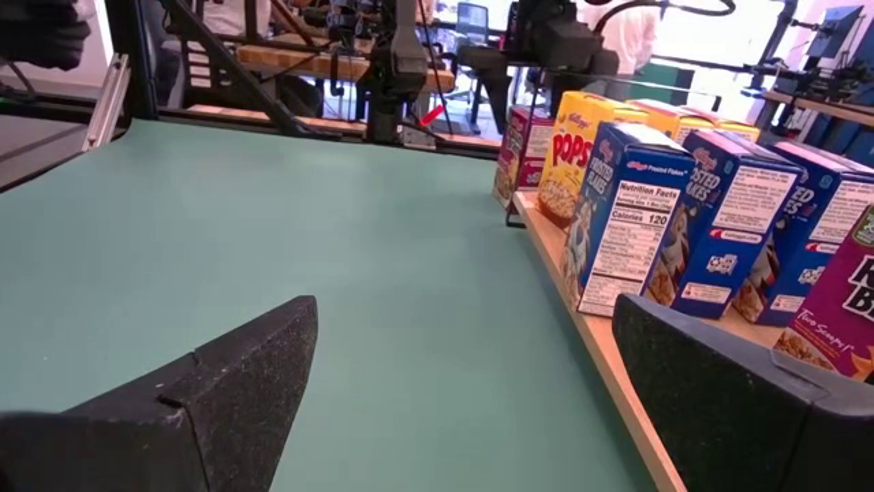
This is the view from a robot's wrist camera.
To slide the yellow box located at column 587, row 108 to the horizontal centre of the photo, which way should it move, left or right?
Left
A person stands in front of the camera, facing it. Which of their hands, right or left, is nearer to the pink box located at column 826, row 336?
Left
